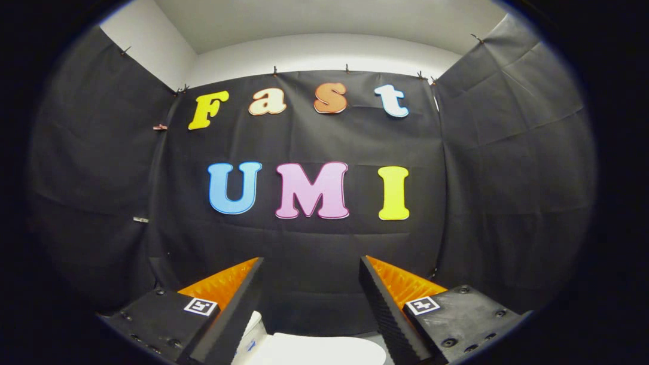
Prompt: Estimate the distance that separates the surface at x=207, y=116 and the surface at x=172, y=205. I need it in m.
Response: 0.710 metres

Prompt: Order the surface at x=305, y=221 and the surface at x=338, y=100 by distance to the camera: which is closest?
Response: the surface at x=305, y=221

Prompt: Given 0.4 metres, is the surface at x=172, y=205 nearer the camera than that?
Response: no

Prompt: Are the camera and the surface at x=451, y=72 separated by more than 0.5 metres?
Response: yes

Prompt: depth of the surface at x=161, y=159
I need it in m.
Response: 1.008 metres

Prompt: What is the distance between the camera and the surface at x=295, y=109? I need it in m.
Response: 1.082 metres

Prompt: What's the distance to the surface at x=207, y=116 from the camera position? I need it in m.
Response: 1.092 metres

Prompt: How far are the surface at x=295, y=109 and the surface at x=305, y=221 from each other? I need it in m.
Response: 0.734 metres

